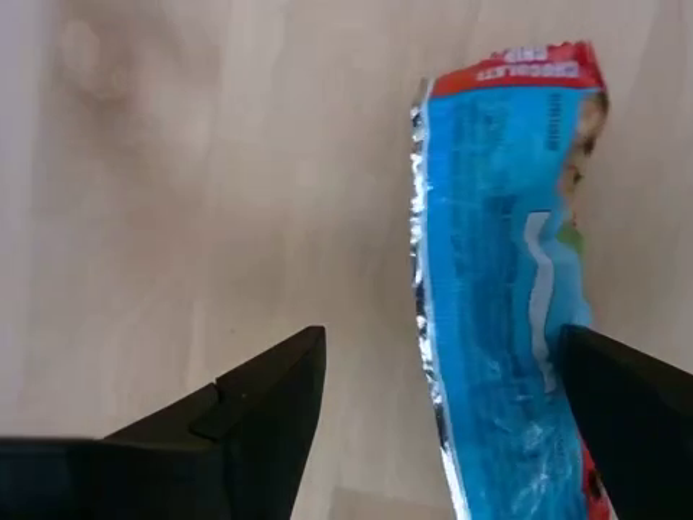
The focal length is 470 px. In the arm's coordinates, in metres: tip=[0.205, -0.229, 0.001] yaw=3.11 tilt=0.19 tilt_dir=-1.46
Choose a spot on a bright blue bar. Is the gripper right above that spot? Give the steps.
Bright blue bar: at (506, 275)
Going straight down, the gripper lands at: (428, 346)
Gap right in the image: about 0.013 m
Gap up in the image: about 0.020 m
Image right, in the arm's axes = (cos(yaw), sin(yaw)) = (cos(3.11), sin(3.11)) = (-1.000, 0.032)
Image up, in the arm's axes = (-sin(yaw), cos(yaw)) = (-0.032, -1.000)
Move = gap right * image right + gap up * image up = 0.013 * (-1.000, 0.032) + 0.020 * (-0.032, -1.000) = (-0.014, -0.020) m
Target = tip + move = (0.205, -0.229) + (-0.014, -0.020) = (0.191, -0.249) m
Distance to move = sqrt((-0.014)^2 + (-0.020)^2) = 0.024 m
Lined up (within 0.02 m)? 0.024 >= 0.02, so no
